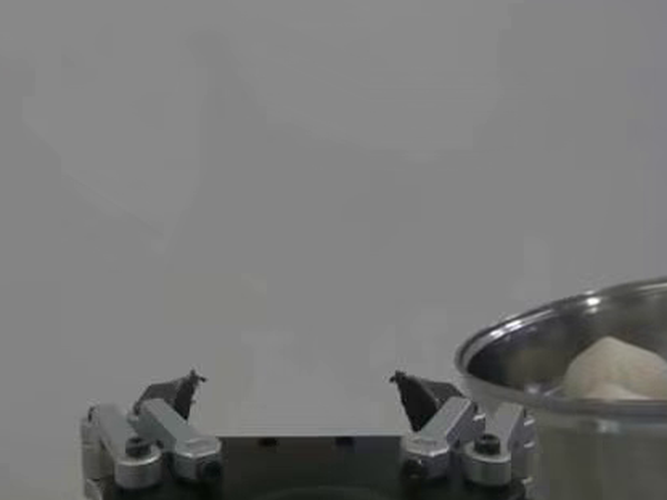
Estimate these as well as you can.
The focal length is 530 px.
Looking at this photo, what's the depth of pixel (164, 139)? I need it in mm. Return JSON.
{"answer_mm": 614}
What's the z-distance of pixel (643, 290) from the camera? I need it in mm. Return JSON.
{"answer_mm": 470}
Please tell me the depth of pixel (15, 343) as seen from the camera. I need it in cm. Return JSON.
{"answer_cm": 59.7}
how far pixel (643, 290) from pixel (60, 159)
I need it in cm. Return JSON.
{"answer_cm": 61.2}
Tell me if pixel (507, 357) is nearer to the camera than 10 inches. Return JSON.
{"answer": false}
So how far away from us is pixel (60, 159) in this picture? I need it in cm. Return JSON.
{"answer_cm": 59.8}
